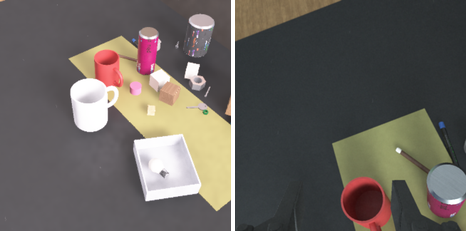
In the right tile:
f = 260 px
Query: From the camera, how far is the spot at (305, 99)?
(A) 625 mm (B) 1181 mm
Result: (A) 625 mm
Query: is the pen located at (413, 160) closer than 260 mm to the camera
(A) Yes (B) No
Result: (B) No
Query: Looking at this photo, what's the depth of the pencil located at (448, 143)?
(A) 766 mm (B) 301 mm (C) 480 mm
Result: (C) 480 mm
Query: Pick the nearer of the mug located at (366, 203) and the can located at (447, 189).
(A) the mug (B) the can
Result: (B) the can
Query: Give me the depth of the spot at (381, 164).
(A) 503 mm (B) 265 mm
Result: (A) 503 mm
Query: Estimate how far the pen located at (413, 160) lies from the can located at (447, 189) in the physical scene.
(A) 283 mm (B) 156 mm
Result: (B) 156 mm
